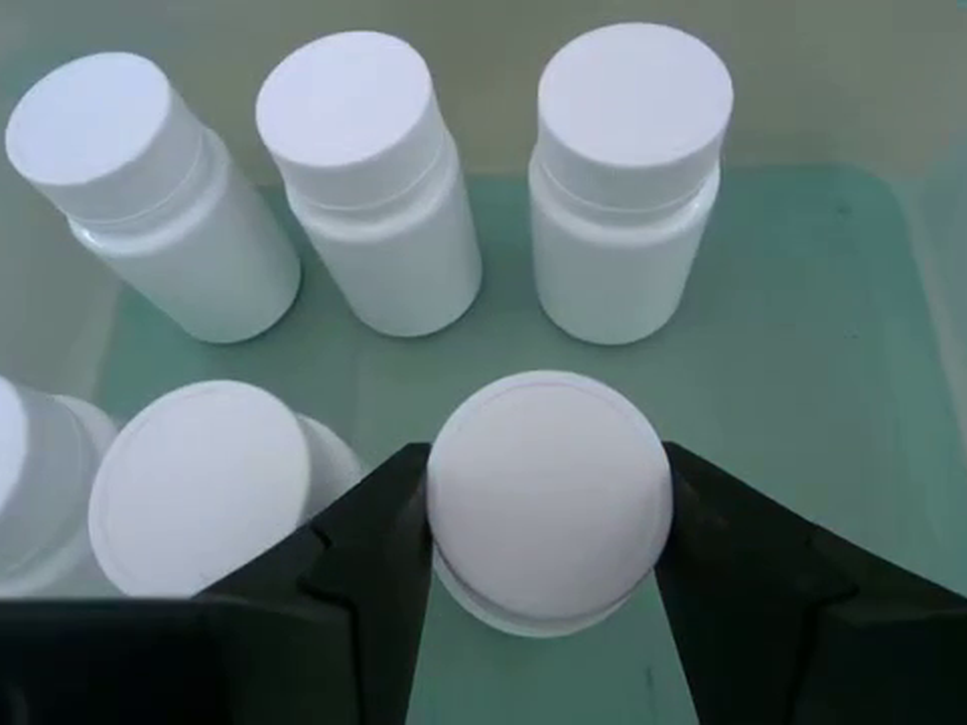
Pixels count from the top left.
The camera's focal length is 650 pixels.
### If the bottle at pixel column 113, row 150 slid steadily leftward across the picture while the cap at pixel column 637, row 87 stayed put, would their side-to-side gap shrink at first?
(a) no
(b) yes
a

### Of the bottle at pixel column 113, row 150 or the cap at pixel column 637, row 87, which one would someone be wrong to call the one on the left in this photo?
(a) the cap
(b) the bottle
a

